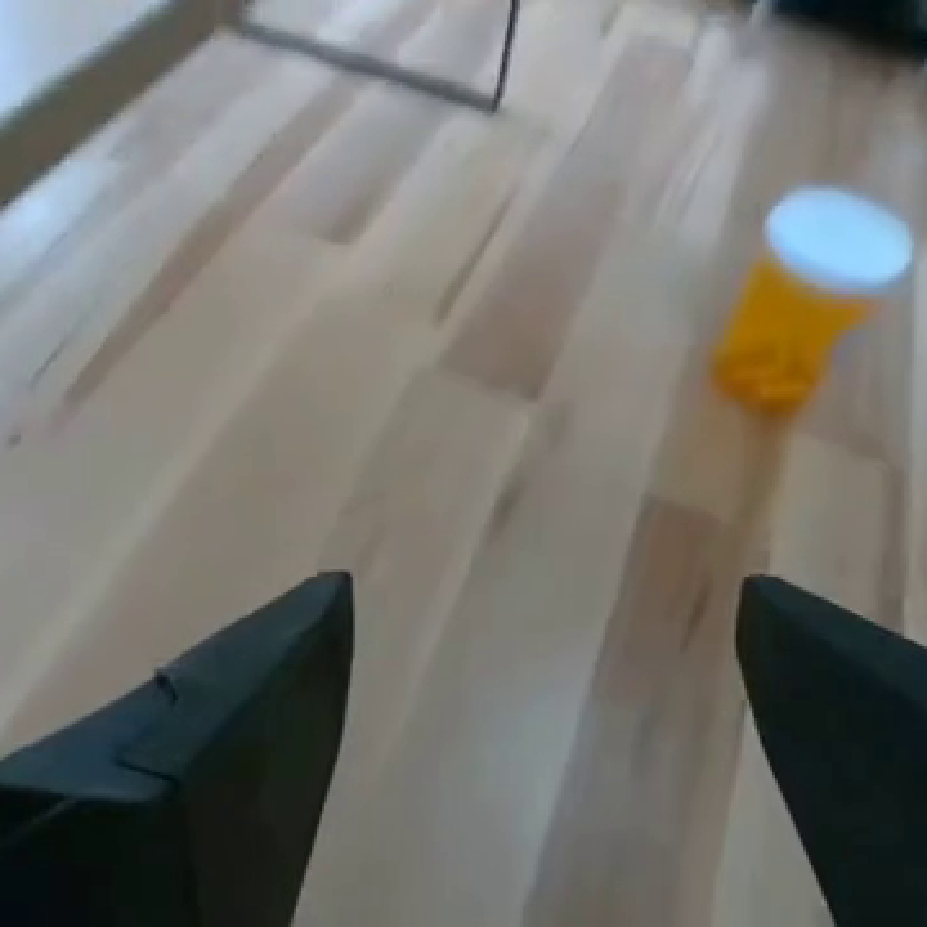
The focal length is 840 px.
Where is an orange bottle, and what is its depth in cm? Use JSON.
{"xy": [833, 261], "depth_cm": 25.6}
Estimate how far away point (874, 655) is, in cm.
8.1
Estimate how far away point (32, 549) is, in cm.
23.5
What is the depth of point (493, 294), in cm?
32.3
